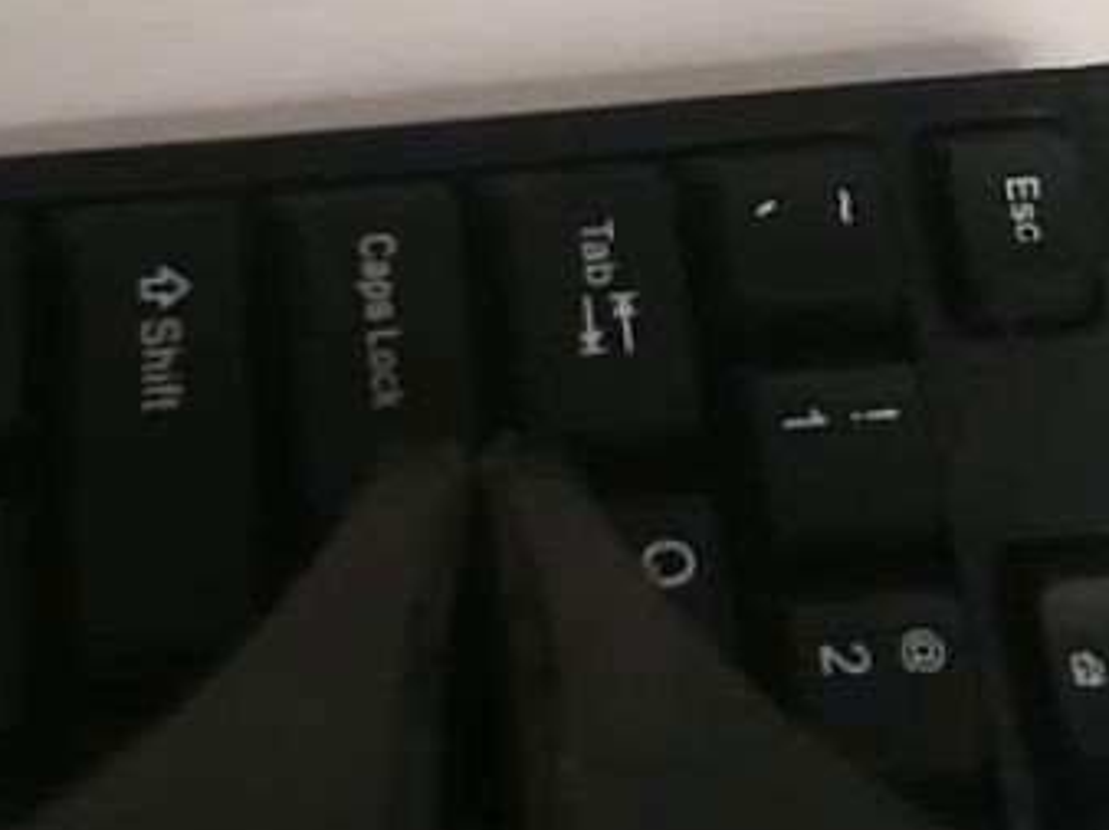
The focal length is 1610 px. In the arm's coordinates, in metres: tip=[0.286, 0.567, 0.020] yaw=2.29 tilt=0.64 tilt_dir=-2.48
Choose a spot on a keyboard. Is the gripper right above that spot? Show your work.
Keyboard: pixel (890, 359)
Spot straight below the gripper: (452, 643)
Error right in the picture ≈ 0.037 m
Error up in the picture ≈ 0.024 m
Picture right, in the arm's axes = (cos(yaw), sin(yaw)) = (cos(2.29), sin(2.29)) = (-0.659, 0.752)
Picture up, in the arm's axes = (-sin(yaw), cos(yaw)) = (-0.752, -0.659)
Move = error right * picture right + error up * picture up = 0.037 * (-0.659, 0.752) + 0.024 * (-0.752, -0.659) = (-0.042, 0.012) m
Goal = tip + move = (0.286, 0.567) + (-0.042, 0.012) = (0.244, 0.579) m
Distance to move = sqrt((-0.042)^2 + 0.012^2) = 0.044 m
Lined up (within 0.02 m)? 0.044 >= 0.02, so no
